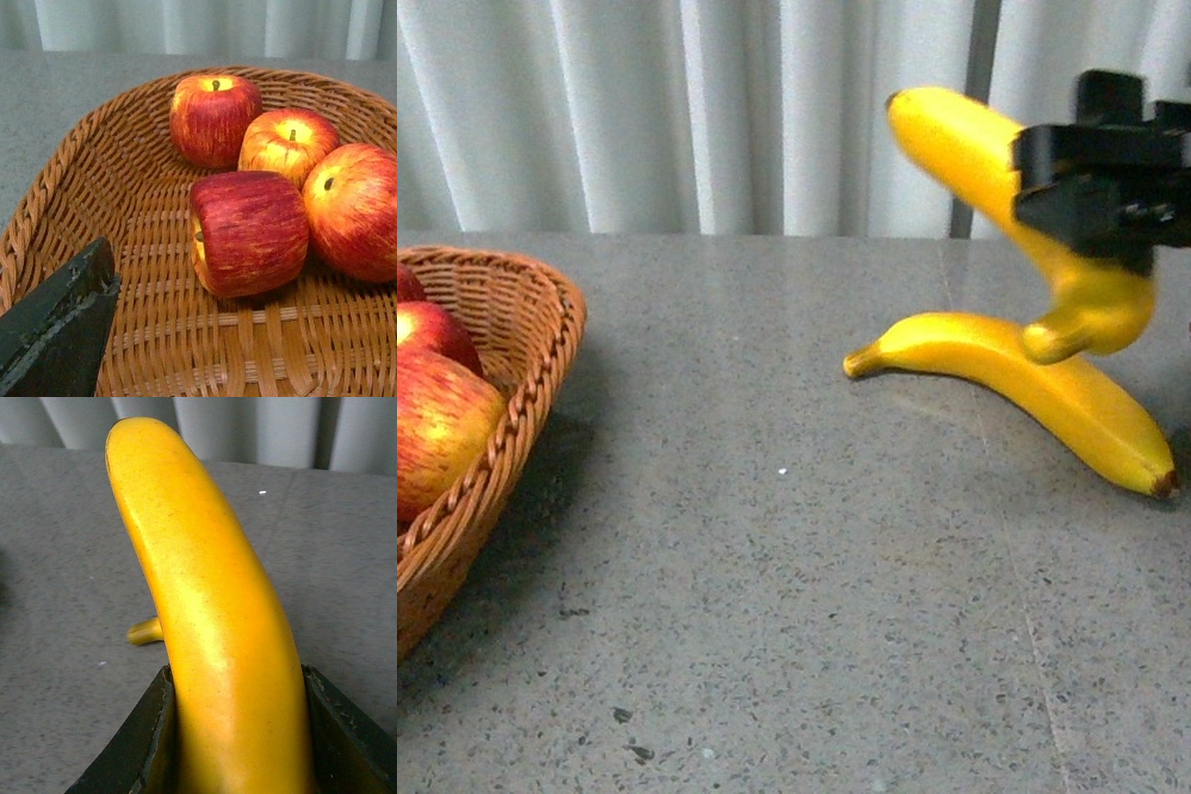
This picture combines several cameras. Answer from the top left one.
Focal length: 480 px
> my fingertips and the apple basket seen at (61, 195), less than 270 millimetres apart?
yep
